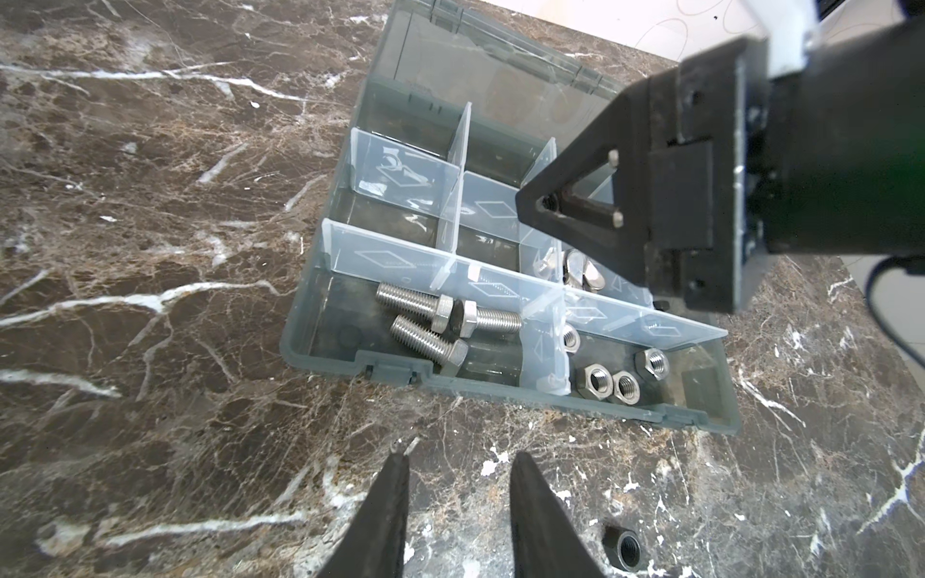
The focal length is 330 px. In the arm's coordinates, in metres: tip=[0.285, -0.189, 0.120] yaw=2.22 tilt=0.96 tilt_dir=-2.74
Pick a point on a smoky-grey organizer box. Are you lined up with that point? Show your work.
Smoky-grey organizer box: at (493, 123)
Spot straight below the gripper: (392, 466)
Offset right in the picture ≈ 0.053 m
Offset up in the picture ≈ 0.231 m
Picture right, in the arm's axes = (cos(yaw), sin(yaw)) = (cos(2.22), sin(2.22)) = (-0.605, 0.797)
Picture up, in the arm's axes = (-sin(yaw), cos(yaw)) = (-0.797, -0.605)
Move = offset right × picture right + offset up × picture up = 0.053 × (-0.605, 0.797) + 0.231 × (-0.797, -0.605) = (-0.216, -0.098) m
Goal = tip + move = (0.285, -0.189) + (-0.216, -0.098) = (0.069, -0.287) m
Length of the move = √((-0.216)² + (-0.098)²) = 0.237 m
Lined up (within 0.02 m)? 0.237 ≥ 0.02, so no
